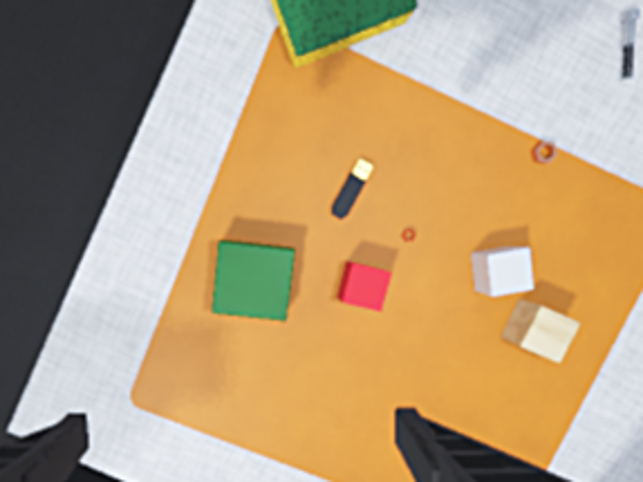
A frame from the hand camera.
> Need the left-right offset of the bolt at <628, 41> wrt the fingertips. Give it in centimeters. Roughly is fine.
28 centimeters right.
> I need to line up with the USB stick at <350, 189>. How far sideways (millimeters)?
70 millimeters right.
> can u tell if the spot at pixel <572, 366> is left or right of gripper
Right.
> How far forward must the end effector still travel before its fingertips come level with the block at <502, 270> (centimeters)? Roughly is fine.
About 24 centimeters.
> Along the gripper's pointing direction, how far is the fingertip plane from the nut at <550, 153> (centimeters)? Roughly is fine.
About 27 centimeters.
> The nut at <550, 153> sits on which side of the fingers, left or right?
Right.
